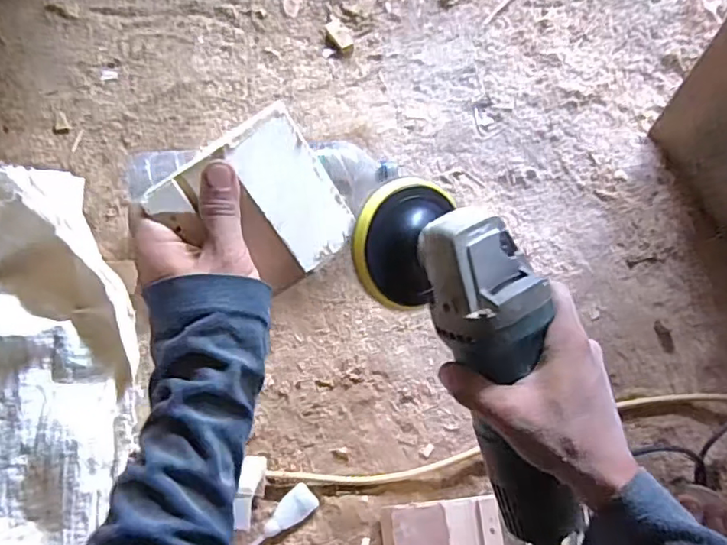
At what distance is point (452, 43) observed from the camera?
0.863 m

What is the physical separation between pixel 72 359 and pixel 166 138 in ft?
1.056

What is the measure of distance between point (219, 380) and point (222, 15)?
0.724m

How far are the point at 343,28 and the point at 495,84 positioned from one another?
0.248m

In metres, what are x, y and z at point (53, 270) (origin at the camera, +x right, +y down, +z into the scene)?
(-0.356, -0.001, 0.675)

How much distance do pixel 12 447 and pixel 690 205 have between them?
85.6cm

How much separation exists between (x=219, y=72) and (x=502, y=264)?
62.0 cm

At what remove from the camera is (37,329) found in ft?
2.081

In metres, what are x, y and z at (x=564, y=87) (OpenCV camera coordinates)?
(0.279, -0.255, 0.791)

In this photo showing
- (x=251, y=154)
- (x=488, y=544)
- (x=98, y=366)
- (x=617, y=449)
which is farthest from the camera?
(x=98, y=366)

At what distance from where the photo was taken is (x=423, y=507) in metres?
0.558

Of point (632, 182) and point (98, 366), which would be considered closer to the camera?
point (98, 366)

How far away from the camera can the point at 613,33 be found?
831 millimetres

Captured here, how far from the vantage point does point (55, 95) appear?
816 mm

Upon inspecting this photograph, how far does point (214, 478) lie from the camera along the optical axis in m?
0.300

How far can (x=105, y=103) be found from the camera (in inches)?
31.98

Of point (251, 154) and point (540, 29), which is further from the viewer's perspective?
point (540, 29)

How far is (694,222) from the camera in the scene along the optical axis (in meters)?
0.734

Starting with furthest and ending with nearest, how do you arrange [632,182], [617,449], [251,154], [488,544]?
[632,182] > [488,544] > [251,154] > [617,449]

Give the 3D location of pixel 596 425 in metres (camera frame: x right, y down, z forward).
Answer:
(0.138, 0.090, 0.330)

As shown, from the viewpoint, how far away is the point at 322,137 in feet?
2.537

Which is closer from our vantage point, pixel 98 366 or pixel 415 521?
pixel 415 521

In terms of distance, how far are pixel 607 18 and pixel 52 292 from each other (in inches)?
32.77
